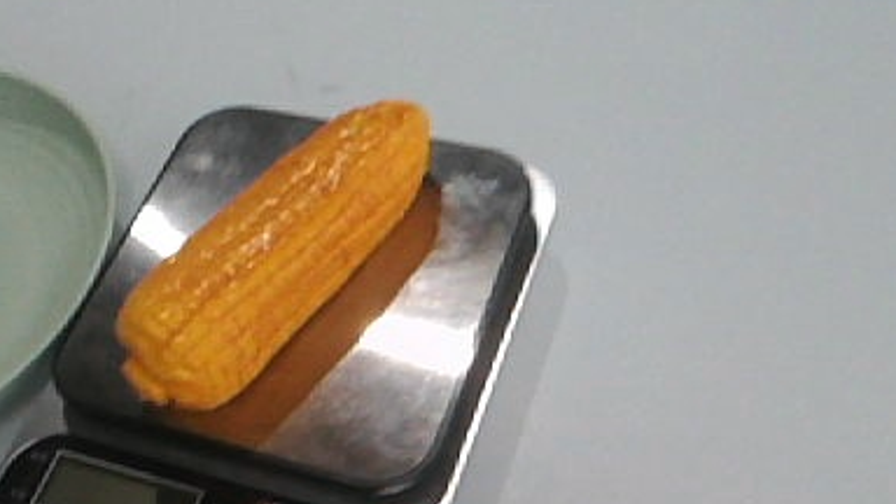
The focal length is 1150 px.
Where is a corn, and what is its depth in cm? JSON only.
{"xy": [222, 302], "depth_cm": 33.8}
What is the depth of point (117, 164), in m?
0.479
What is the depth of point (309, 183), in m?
0.358
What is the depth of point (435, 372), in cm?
35.9
